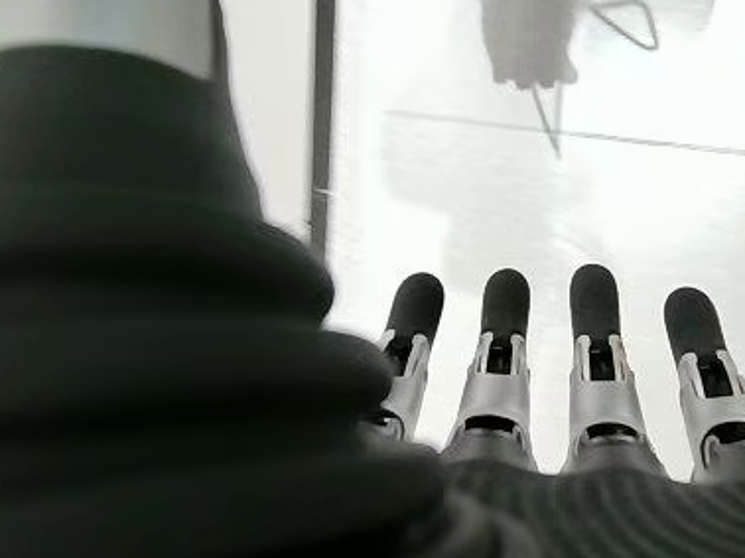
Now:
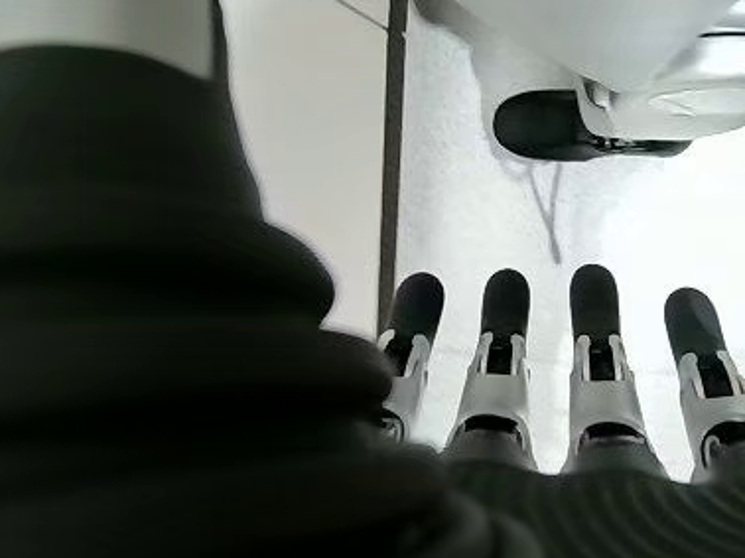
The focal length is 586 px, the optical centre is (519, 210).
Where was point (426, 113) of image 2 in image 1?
out of view
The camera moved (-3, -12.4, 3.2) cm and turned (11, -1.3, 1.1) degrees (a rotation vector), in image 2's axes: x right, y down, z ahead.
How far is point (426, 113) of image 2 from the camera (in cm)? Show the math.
Match in image 1: out of view, so can't triangulate
Depth by eye: about 58.0 cm
